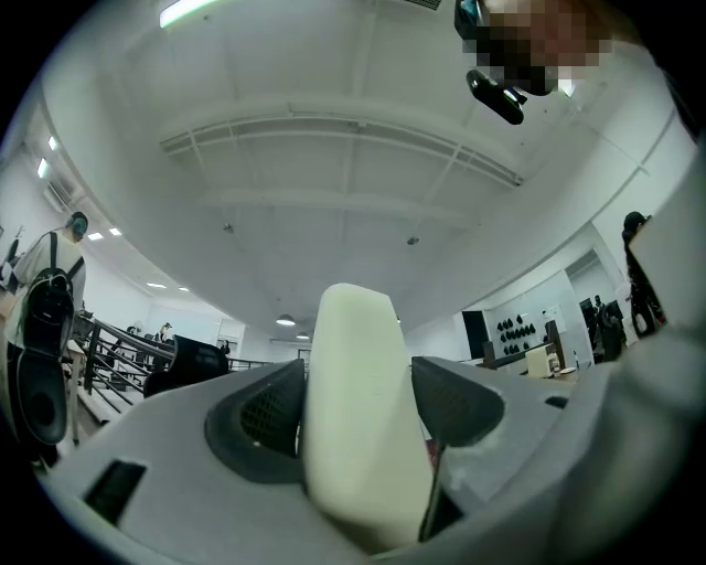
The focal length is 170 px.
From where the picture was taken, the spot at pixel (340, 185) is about 2.34 m away.
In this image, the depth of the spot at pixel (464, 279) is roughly 3.26 m.
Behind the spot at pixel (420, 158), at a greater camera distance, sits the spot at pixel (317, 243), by 1.47 m.
